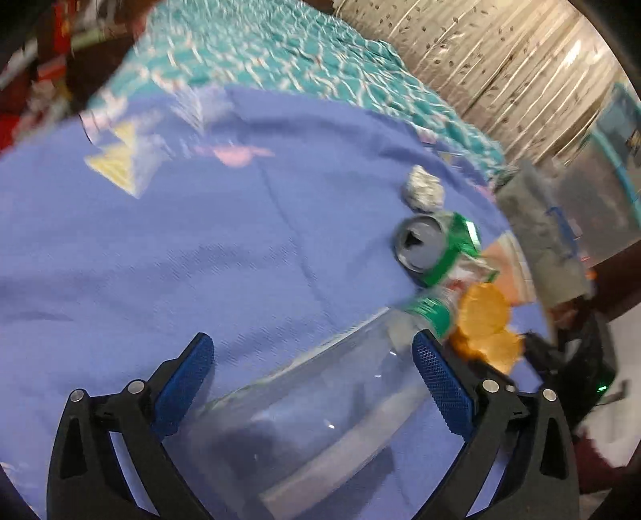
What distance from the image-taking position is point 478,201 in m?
0.448

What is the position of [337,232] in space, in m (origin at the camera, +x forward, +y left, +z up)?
(0.217, -0.020, 0.033)

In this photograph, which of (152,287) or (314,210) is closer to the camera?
(152,287)

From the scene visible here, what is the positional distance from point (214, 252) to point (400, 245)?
17.4 cm

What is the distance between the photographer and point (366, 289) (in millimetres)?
200

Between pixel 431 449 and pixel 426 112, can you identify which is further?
pixel 426 112

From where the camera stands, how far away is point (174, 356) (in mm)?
117

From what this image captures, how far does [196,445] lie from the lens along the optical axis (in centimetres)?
9.6

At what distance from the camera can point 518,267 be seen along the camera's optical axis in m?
0.199

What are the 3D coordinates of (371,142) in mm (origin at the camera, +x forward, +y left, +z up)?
(333, -86, 192)

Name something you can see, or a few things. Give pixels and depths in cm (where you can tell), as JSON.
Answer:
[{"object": "foil ball", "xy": [422, 190], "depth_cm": 29.4}, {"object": "clear plastic bottle", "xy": [320, 388]}, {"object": "green can", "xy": [433, 248], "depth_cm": 21.1}, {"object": "peel", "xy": [485, 320], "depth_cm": 18.6}]

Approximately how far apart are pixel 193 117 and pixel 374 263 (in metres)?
0.256

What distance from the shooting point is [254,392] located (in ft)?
0.391

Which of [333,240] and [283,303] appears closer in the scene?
[283,303]

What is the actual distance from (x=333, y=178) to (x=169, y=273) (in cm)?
19.1

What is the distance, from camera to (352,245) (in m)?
0.217

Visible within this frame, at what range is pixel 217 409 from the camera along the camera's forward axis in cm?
11.1

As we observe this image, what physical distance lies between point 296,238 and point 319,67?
658 millimetres
